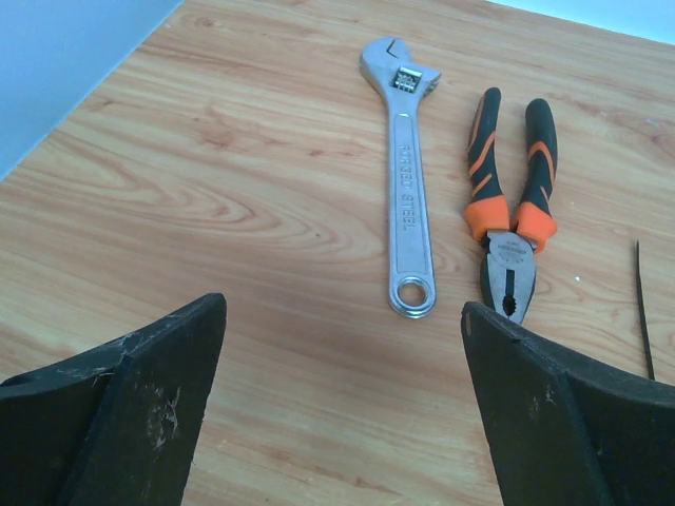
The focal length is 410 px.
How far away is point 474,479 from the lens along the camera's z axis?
188 mm

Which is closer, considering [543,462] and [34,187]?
[543,462]

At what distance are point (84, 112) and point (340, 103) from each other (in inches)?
7.35

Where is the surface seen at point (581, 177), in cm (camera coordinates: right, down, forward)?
(17.2, -5.7, 29.5)

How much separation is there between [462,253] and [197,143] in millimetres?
194

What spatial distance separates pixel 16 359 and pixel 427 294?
213mm

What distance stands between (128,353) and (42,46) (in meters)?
0.323

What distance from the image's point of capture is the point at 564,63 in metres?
0.369

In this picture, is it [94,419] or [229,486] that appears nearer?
[94,419]

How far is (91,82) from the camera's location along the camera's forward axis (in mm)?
324

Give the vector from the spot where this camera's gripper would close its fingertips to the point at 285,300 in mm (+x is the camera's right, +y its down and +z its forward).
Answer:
(-32, 6, 79)

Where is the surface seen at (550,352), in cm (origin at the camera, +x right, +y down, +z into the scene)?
(4.8, 2.2, 9.5)

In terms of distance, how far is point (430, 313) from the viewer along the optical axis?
0.756 feet

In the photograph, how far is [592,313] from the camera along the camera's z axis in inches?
9.34

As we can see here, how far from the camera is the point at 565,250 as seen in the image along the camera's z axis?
260 millimetres

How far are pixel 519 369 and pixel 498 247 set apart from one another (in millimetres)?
149

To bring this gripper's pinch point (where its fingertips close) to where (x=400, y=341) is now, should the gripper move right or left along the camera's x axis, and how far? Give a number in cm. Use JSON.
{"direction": "right", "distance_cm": 3.1}

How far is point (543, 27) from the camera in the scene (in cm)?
39.9

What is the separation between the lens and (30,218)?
246 mm

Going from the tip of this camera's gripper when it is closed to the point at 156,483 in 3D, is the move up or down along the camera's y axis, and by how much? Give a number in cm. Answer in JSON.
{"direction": "down", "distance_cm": 3.6}

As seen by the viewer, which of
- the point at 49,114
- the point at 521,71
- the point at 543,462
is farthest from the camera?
the point at 521,71

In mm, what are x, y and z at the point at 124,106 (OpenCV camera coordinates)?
(-161, -110, 300)

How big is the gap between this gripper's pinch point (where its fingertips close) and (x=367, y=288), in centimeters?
8.8

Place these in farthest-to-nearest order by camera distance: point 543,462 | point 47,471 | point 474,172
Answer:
point 474,172
point 543,462
point 47,471

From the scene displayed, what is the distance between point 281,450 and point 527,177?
22.5 centimetres

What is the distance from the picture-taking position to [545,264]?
254mm

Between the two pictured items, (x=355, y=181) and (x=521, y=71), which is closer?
(x=355, y=181)
